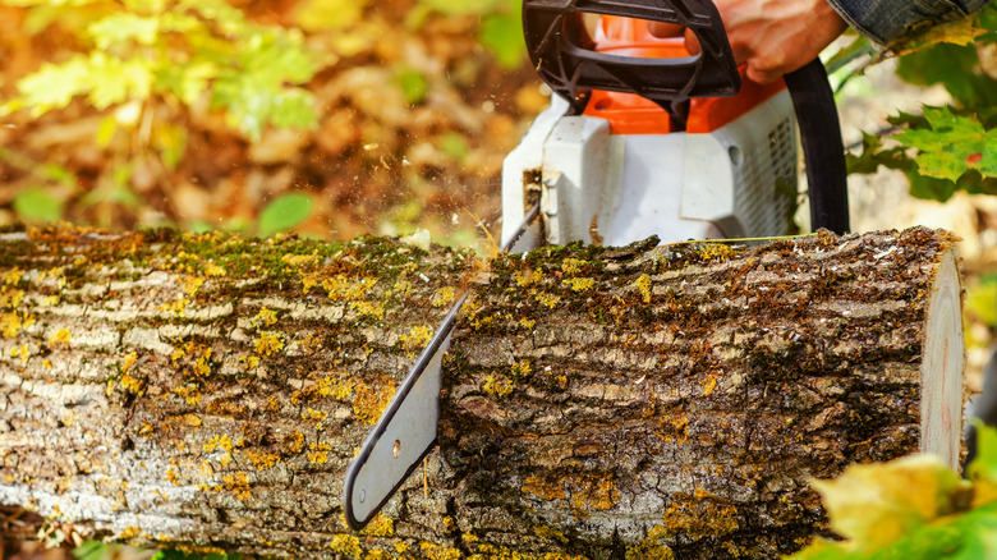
Hey, which is nearer the camera, the chainsaw guide bar or the white chainsaw body?

the chainsaw guide bar

Hey, which is nearer the camera, the cut log end or the black chainsaw handle located at (x=821, y=147)?

the cut log end

Hey, which is nearer the camera, the spot at pixel (x=587, y=375) or the spot at pixel (x=807, y=109)?

the spot at pixel (x=587, y=375)

Hey, which is nearer the camera, the spot at pixel (x=943, y=156) or the spot at pixel (x=515, y=436)?

the spot at pixel (x=515, y=436)

Estimate the camera's range to the orange chainsaw housing.

around 82.1 cm

